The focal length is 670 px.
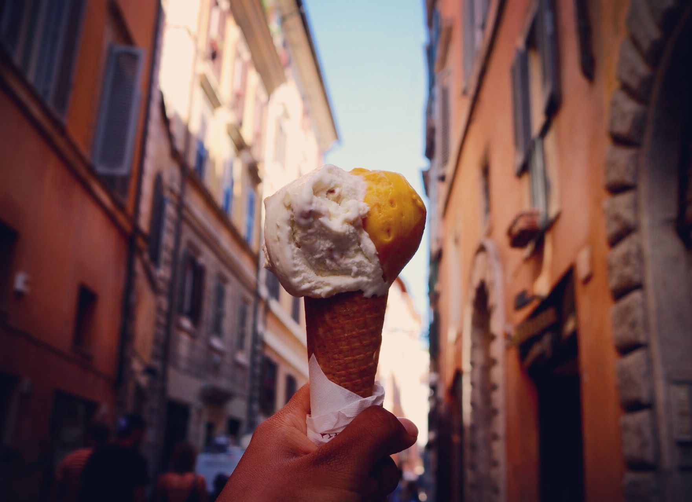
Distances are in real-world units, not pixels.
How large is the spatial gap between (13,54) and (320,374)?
633cm

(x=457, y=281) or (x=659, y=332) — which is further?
(x=457, y=281)

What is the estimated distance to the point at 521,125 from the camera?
7.55m

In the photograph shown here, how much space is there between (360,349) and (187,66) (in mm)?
14658

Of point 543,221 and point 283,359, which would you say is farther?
point 283,359

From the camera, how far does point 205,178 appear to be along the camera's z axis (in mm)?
17406

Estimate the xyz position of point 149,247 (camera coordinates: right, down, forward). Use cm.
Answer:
(-369, -7, 1260)

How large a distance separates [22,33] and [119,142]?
8.08 ft

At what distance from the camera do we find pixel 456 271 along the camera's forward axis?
48.2 feet

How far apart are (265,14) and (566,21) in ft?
54.7

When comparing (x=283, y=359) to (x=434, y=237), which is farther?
(x=283, y=359)

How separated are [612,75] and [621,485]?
2.67 metres

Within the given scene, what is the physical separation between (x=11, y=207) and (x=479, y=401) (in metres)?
6.82

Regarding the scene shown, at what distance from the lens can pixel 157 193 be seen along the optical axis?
42.4ft

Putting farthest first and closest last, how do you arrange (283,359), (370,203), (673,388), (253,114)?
(283,359) > (253,114) > (673,388) > (370,203)

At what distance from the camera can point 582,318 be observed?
513cm

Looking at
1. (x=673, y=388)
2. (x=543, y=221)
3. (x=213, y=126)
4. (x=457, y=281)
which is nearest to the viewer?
(x=673, y=388)

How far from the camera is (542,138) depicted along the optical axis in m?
6.86

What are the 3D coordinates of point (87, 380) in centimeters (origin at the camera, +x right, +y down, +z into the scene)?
(-355, 177, 923)

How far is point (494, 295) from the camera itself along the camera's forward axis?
29.1ft

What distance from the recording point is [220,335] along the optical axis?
18469 millimetres

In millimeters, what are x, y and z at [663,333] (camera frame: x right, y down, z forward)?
(1769, 459, 3750)

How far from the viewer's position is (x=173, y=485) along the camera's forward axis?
19.6 ft
